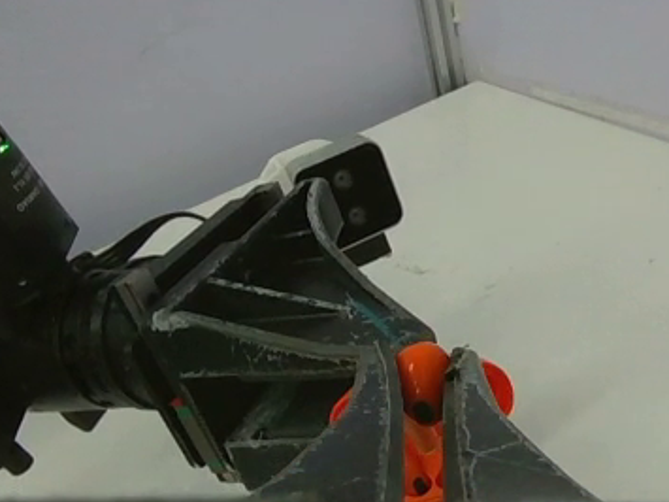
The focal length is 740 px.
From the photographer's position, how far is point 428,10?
831mm

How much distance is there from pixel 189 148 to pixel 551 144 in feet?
1.20

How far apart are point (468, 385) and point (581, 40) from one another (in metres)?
0.63

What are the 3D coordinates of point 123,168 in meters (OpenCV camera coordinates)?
(-0.204, -0.080, 0.761)

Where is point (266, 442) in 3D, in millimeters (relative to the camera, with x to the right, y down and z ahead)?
(-20, 57, 222)

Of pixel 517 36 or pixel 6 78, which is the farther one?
pixel 517 36

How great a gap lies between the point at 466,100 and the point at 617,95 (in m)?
0.19

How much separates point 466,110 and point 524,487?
2.426 ft

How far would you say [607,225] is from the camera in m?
0.54

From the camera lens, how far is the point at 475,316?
0.49 metres

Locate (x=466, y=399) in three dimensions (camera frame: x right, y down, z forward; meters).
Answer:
(0.020, 0.022, 0.110)

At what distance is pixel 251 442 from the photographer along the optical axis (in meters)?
0.23

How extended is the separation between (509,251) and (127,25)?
41.7 cm

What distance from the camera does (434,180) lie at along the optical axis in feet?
2.21

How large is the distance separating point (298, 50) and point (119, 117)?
19.5 cm

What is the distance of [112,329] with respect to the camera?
0.27m

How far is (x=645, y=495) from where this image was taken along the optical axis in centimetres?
34.1

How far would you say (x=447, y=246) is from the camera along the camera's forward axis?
1.887ft

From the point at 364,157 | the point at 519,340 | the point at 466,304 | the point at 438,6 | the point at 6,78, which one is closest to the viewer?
the point at 364,157

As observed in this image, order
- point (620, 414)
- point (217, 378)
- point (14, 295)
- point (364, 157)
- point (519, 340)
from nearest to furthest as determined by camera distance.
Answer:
point (217, 378) → point (14, 295) → point (364, 157) → point (620, 414) → point (519, 340)

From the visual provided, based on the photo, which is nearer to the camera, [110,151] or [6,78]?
[6,78]

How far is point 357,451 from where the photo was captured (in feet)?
0.30

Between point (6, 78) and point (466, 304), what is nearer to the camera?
point (466, 304)
